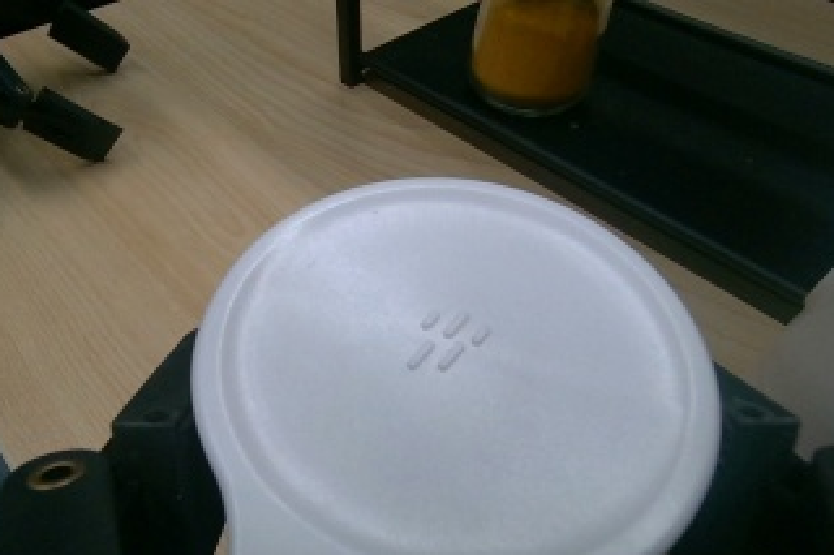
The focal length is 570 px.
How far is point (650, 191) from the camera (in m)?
0.262
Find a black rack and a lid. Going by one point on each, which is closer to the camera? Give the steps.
Black rack: pixel (731, 149), depth ≈ 28.4 cm
Lid: pixel (457, 410), depth ≈ 5.6 cm
Compare the depths: 5.6 < 28.4
Closer: lid
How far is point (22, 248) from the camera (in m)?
0.257
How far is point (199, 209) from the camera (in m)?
0.274
